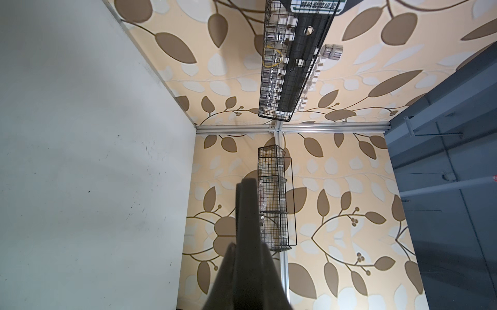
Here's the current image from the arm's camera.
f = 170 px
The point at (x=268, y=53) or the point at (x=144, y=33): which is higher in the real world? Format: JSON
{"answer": "point at (x=268, y=53)"}
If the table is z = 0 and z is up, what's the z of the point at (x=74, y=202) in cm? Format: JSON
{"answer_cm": 0.0}
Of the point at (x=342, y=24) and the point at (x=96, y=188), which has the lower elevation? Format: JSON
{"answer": "point at (x=96, y=188)"}
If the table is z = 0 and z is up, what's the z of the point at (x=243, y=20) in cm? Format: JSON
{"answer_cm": 27.6}
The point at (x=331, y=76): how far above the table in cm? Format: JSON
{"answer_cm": 55.0}
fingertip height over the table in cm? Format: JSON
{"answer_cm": 30.5}
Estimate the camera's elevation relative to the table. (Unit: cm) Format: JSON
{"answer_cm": 31.3}
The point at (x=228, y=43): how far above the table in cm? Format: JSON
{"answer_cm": 22.8}
